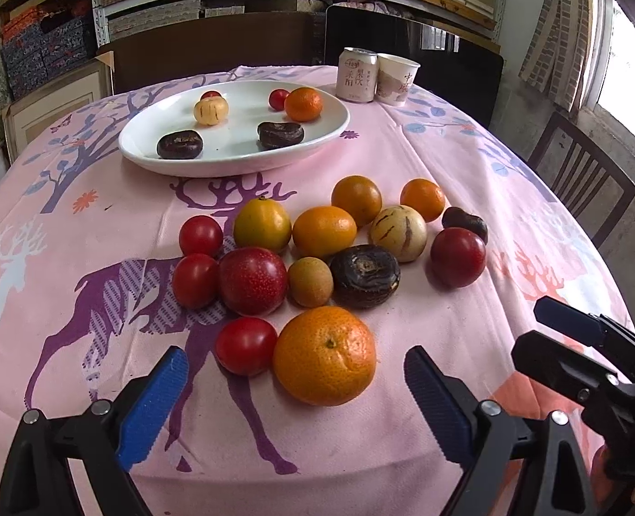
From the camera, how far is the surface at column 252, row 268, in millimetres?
Looks like 137 mm.
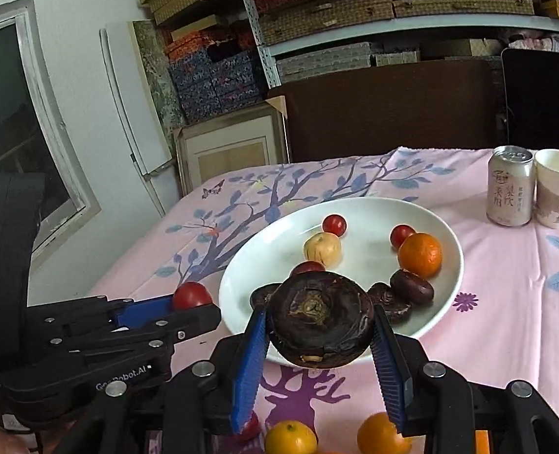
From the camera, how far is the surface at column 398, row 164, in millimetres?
Looks like 515 mm.
